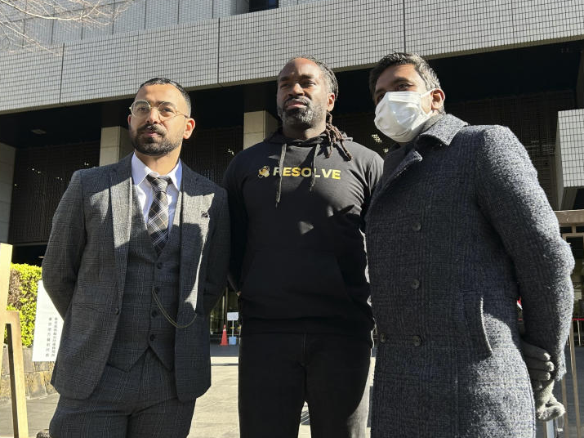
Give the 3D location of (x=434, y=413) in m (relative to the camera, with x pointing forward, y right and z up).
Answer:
(1.53, 0.38, -0.52)

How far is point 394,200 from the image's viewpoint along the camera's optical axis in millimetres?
1787

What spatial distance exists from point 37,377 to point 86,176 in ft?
21.7

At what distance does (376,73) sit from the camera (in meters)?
2.12

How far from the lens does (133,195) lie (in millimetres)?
2288

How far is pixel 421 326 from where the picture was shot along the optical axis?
1619 mm

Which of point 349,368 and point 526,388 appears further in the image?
point 349,368

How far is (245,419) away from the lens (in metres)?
2.23

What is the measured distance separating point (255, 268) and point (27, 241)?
18.7 metres

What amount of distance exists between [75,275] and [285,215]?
0.86 metres

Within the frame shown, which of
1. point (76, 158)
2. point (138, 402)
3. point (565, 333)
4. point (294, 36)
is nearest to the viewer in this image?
point (565, 333)

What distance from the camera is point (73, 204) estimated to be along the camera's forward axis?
224 cm

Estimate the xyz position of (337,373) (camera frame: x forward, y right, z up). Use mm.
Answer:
(2185, 175, -590)

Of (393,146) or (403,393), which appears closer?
(403,393)

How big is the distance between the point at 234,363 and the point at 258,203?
968 centimetres

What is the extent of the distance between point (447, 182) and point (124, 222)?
120cm

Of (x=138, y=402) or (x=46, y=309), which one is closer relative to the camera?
(x=138, y=402)

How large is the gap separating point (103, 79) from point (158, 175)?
13679 millimetres

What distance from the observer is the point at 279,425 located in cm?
219

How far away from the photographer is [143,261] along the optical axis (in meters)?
2.19

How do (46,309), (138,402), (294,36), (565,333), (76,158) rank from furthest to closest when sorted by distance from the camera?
(76,158)
(294,36)
(46,309)
(138,402)
(565,333)

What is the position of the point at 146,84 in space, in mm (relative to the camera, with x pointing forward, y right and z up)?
(2431, -604, 559)

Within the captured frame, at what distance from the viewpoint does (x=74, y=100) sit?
15144 mm
